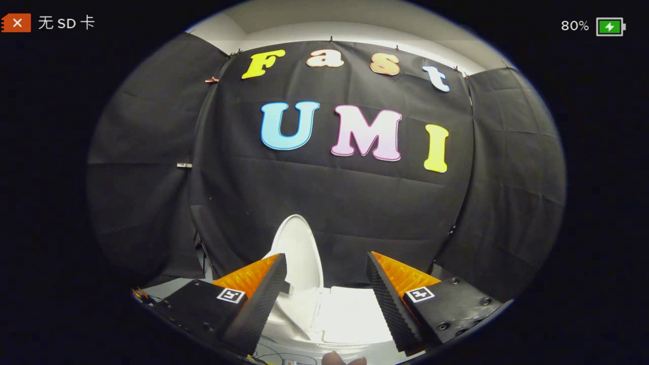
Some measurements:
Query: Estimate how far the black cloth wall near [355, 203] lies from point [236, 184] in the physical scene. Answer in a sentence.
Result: In the real scene, point [236, 184] and the black cloth wall near [355, 203] are separated by 66.9 cm, point to point.
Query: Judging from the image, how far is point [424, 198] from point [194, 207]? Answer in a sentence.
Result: In the real scene, point [424, 198] and point [194, 207] are separated by 139.1 cm, point to point.
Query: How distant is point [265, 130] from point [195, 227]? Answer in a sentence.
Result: The distance of point [195, 227] from point [265, 130] is about 83.2 cm.
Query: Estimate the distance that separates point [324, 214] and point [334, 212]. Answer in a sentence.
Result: The estimated distance from point [334, 212] to point [324, 214] is 5.1 cm.
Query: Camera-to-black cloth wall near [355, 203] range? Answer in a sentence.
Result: The distance from the camera to the black cloth wall near [355, 203] is 84.4 cm.
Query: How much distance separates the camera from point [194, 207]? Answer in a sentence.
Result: The scene depth at point [194, 207] is 78.7 cm.
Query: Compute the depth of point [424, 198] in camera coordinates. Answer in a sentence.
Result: Point [424, 198] sits 83.3 cm from the camera.
